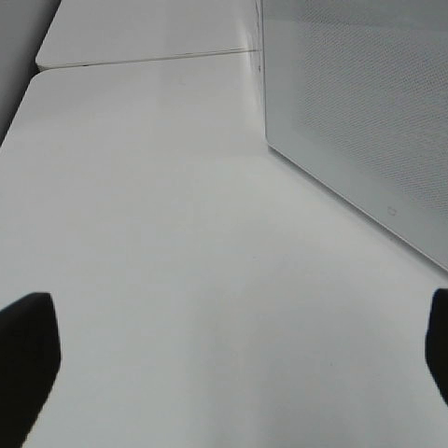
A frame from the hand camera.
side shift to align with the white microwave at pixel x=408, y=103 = Right 12.3 cm.
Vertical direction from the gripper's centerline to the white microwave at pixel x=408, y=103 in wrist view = Up.
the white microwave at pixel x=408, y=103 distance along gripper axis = 23.7 cm.
